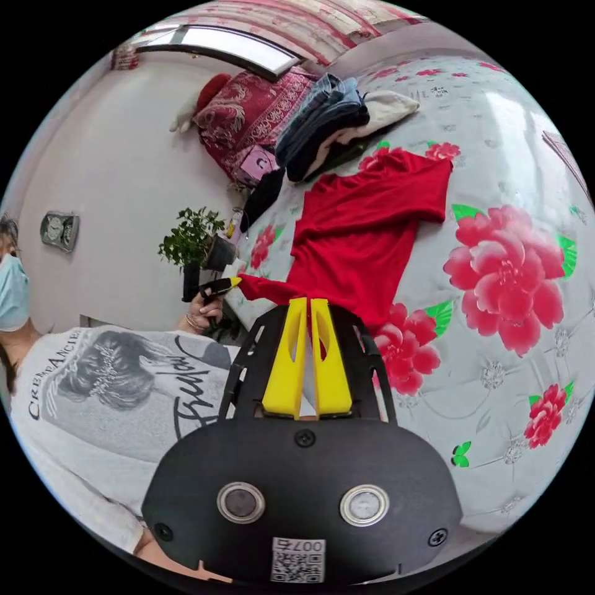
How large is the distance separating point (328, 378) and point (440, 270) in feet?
0.80

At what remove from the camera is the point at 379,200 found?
29.6cm

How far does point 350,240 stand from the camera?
1.125 ft

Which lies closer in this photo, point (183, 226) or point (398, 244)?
point (398, 244)

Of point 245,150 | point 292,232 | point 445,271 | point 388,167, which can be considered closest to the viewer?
point 445,271

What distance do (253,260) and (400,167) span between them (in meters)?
0.65

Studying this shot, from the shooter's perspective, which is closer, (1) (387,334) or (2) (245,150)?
(1) (387,334)

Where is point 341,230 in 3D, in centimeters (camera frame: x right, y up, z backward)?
(9.5, 16.5, -36.2)

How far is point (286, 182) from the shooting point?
0.72m

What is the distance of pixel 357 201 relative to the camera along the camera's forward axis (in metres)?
0.34

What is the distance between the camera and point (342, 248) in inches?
13.90

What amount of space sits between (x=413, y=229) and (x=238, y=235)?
1.05 meters

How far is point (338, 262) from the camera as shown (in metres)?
0.35

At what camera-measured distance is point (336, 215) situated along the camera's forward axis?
1.255ft

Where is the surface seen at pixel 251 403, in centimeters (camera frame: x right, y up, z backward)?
(-1.8, -3.9, -6.0)

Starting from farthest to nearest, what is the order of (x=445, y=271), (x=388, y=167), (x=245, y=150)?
(x=245, y=150) > (x=388, y=167) > (x=445, y=271)

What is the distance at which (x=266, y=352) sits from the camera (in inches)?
3.18

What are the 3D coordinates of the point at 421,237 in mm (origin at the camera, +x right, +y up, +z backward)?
(198, 107, -229)

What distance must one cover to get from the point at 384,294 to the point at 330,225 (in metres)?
0.22

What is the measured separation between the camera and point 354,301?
29.5 centimetres

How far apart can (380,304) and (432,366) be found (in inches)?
4.87

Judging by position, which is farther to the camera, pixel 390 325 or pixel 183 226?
pixel 183 226

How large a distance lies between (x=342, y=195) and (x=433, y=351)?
0.40m
